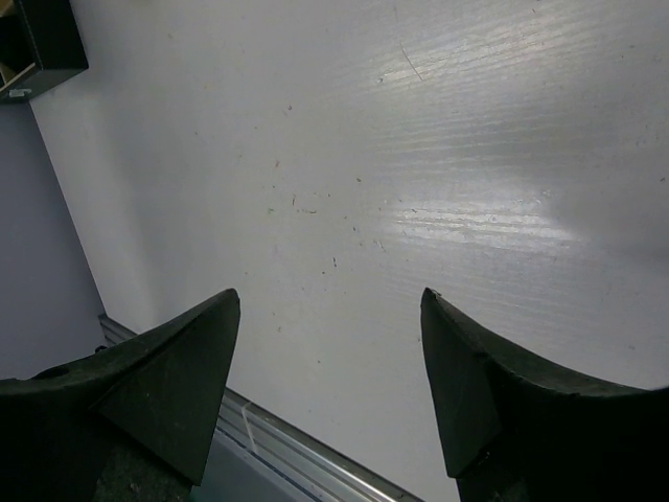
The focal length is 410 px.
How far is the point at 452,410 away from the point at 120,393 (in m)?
0.07

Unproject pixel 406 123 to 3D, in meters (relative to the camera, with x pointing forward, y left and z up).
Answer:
(0.206, -0.032, 0.063)

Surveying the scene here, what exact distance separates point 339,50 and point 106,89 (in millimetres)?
341

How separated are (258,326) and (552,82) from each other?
30.5 centimetres

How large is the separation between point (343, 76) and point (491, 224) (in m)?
0.11

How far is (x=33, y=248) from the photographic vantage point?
27.73 inches

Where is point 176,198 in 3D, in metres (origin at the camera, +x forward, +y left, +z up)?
(0.408, 0.166, 0.051)

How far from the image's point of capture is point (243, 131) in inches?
11.76

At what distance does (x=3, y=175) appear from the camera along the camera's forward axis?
2.184 ft

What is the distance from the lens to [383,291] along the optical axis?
256 mm

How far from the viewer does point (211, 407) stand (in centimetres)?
11.9

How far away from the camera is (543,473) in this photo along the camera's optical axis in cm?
6.1

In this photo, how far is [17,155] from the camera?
0.68 meters

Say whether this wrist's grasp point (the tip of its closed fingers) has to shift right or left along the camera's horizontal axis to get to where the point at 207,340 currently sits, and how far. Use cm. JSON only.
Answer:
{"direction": "left", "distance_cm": 3.3}

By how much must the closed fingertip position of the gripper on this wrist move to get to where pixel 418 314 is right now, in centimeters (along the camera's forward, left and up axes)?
(9.2, -5.0, -2.0)

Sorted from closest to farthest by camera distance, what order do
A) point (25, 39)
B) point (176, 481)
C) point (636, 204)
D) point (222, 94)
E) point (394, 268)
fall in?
point (176, 481), point (636, 204), point (394, 268), point (222, 94), point (25, 39)

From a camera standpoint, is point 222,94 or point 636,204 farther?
point 222,94

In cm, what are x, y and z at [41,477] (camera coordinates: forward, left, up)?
(5.7, 4.2, -3.2)

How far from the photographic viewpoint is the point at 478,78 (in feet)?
0.57

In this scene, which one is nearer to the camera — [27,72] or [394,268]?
[394,268]

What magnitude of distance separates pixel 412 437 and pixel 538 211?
0.18 metres

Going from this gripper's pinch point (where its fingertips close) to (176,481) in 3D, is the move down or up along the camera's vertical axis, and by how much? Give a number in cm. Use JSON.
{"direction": "down", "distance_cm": 3.5}

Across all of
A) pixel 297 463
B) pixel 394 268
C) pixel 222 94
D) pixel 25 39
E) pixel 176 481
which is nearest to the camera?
pixel 176 481

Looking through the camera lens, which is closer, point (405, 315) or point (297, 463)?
point (405, 315)

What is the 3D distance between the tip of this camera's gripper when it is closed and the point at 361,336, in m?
0.14

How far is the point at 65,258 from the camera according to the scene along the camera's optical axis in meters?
0.74

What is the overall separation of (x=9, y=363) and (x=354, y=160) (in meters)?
0.78
